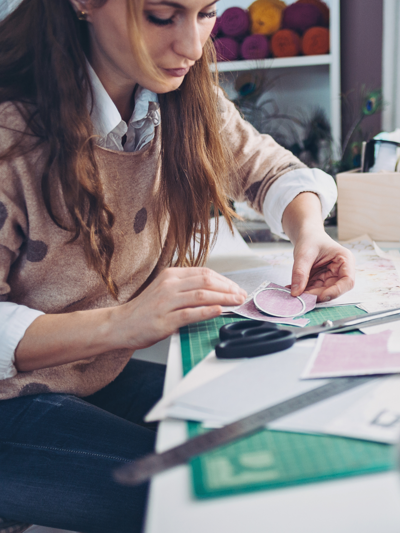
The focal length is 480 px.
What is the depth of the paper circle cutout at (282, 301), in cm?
66.5
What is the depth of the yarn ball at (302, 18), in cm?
139.5
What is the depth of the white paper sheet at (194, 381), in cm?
46.1
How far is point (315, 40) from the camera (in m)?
1.398
